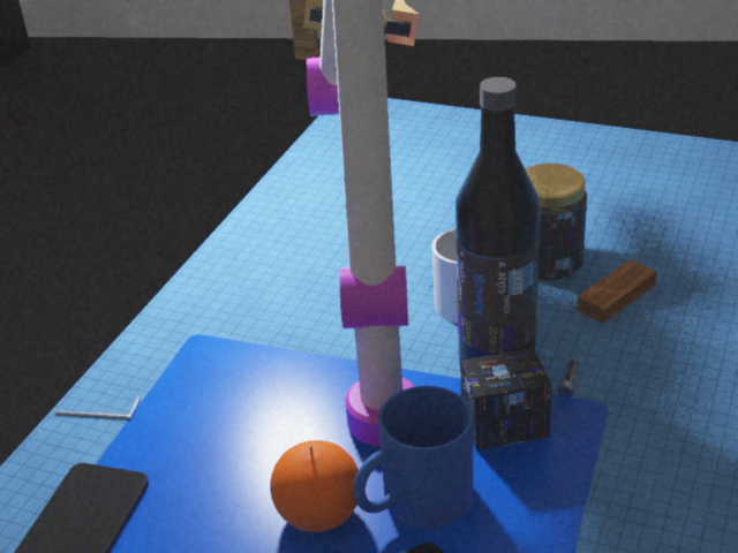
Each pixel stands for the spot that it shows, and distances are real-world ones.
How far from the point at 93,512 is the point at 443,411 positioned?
0.316 m

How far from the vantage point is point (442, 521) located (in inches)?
37.08

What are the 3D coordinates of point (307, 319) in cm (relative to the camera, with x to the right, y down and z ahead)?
(-6.6, 4.6, 119.4)

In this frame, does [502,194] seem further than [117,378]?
No

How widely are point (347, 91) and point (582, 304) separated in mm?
396

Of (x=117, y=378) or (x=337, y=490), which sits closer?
(x=337, y=490)

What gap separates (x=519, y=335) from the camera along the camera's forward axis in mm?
1061

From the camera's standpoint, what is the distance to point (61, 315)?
2567 mm

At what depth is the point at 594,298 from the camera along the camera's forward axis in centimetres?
116.2

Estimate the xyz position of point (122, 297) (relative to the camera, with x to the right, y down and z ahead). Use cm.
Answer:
(-57.2, 5.0, 260.7)

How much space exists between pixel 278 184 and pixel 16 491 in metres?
0.557

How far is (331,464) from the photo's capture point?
0.920 meters

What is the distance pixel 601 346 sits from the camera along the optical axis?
1.128m

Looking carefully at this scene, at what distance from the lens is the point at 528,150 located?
1461 mm

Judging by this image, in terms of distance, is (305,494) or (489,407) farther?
(489,407)

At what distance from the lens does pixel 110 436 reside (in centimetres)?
106.5

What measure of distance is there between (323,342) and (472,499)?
269 mm
